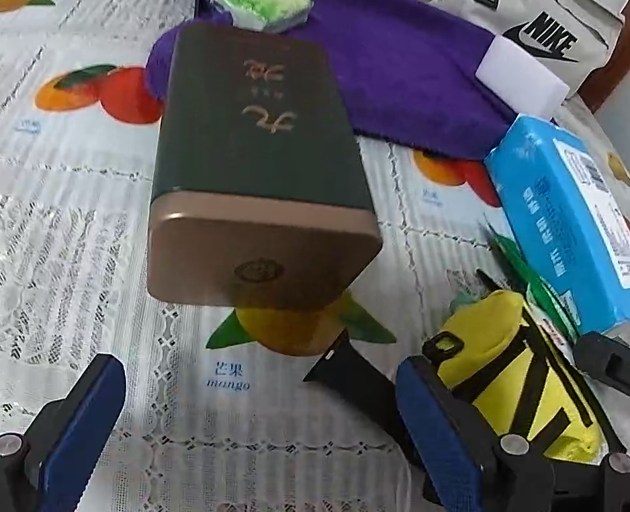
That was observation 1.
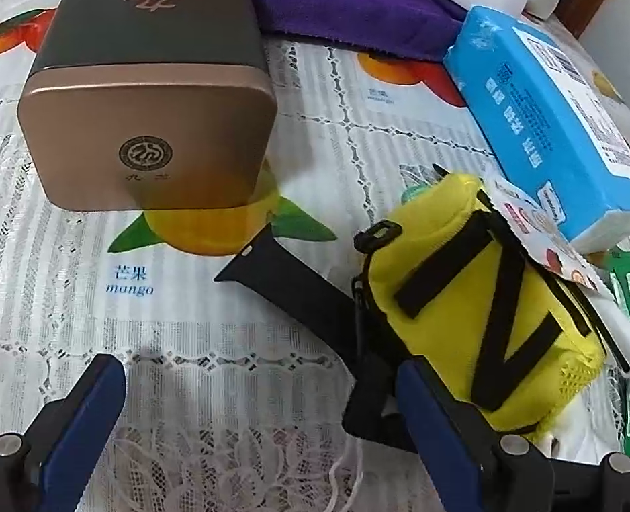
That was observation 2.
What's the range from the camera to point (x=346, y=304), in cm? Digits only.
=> 15.1
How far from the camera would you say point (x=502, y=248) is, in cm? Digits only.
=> 14.3
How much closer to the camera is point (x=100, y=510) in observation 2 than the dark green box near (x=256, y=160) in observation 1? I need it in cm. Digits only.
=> 4.0
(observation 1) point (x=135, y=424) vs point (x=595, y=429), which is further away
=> point (x=595, y=429)
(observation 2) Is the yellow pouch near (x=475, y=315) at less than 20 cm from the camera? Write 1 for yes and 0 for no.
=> 1
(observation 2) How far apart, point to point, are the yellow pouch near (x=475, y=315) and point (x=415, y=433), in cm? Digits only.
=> 5.5
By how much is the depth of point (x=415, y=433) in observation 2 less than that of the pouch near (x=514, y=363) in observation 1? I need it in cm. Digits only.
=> 6.5
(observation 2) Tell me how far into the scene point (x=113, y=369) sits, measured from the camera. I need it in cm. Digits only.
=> 9.9
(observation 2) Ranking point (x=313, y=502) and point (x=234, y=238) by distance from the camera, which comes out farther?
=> point (x=234, y=238)
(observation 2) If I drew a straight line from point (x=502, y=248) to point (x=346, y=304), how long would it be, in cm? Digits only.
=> 6.3
